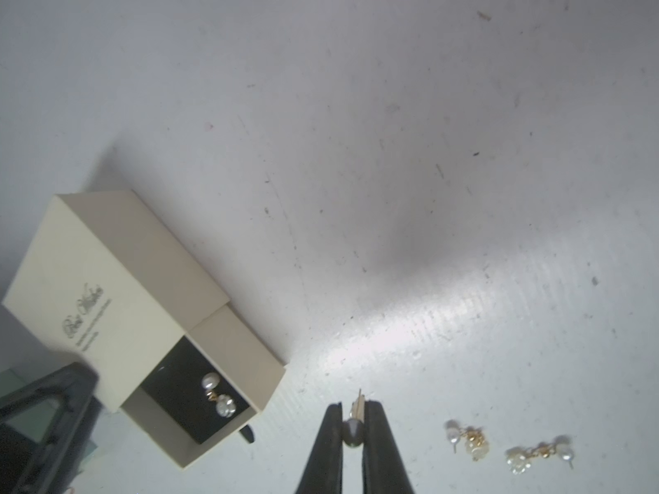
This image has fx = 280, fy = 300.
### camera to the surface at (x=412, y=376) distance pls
5.7 in

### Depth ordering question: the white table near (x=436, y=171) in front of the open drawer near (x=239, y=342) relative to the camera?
yes

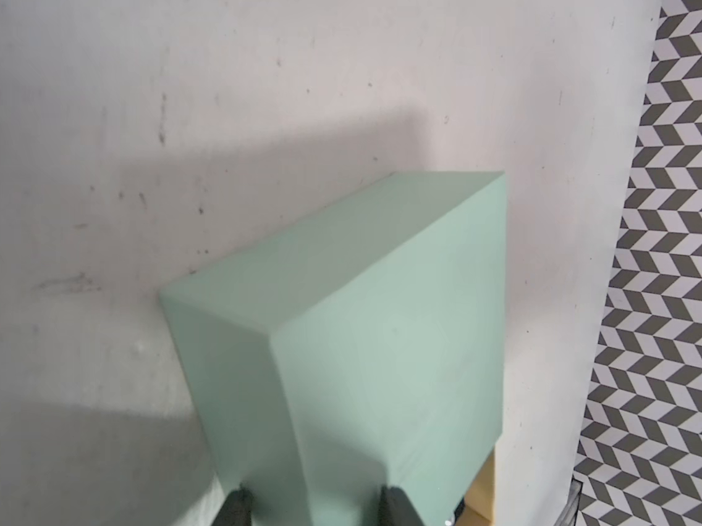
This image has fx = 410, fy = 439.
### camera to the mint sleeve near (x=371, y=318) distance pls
3.4 in

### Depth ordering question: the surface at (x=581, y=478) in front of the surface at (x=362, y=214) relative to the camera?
no

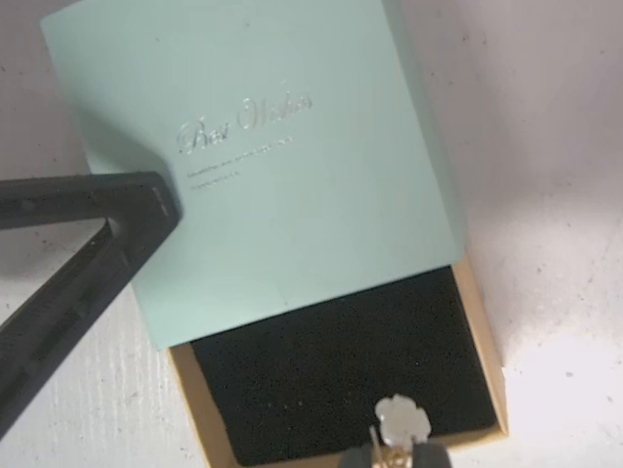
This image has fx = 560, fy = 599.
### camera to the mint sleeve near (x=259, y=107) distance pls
5.6 in

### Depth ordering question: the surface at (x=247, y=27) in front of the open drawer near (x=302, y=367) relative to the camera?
yes

